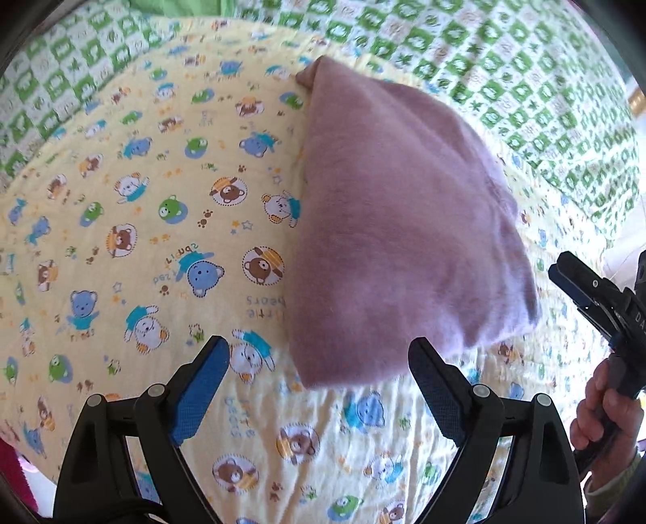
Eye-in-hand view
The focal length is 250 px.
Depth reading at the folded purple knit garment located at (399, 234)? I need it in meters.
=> 0.140
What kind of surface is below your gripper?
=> It is a soft, pale yellow fabric printed with cartoon animals, like bedding.
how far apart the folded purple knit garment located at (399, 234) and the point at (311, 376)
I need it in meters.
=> 0.099
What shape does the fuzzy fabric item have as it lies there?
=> It is roughly a four-sided shape with rounded edges and a pointed corner at the top.
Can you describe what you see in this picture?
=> A fuzzy mauve cloth item lies on pale yellow cartoon-print fabric with green-and-white patterned fabric behind it, while black gripper jaws reach in from below and a hand holds another black gripper at the right.
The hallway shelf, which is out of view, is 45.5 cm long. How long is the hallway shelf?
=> 45.5 cm
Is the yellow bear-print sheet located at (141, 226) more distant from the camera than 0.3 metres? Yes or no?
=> no
